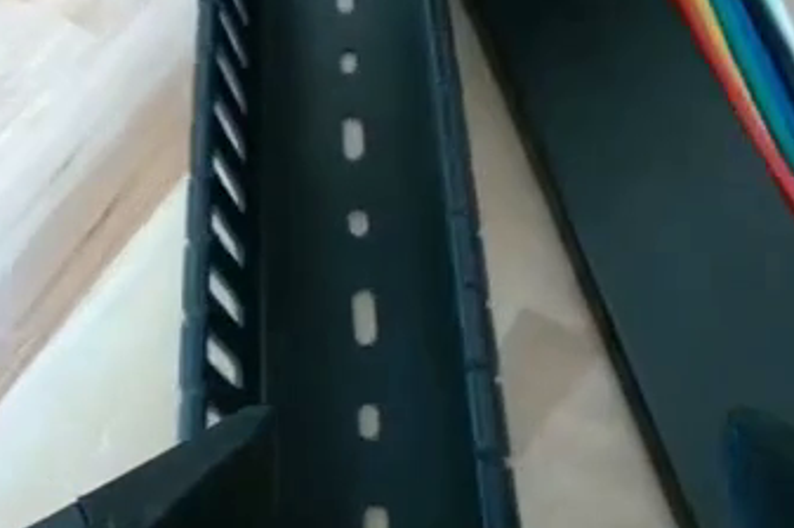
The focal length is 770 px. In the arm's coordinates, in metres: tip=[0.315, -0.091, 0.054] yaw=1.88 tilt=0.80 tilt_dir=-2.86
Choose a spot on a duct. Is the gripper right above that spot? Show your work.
Duct: pixel (359, 229)
Going straight down, the gripper lands at: (476, 510)
Offset right in the picture ≈ -0.026 m
Offset up in the picture ≈ 0.066 m
Picture right, in the arm's axes = (cos(yaw), sin(yaw)) = (cos(1.88), sin(1.88)) = (-0.304, 0.953)
Picture up, in the arm's axes = (-sin(yaw), cos(yaw)) = (-0.953, -0.304)
Move = offset right · picture right + offset up · picture up = -0.026 · (-0.304, 0.953) + 0.066 · (-0.953, -0.304) = (-0.055, -0.045) m
New position = tip + move = (0.315, -0.091) + (-0.055, -0.045) = (0.260, -0.136) m
Length of the move = √((-0.055)² + (-0.045)²) = 0.071 m
Lined up (within 0.02 m)? 0.071 ≥ 0.02, so no
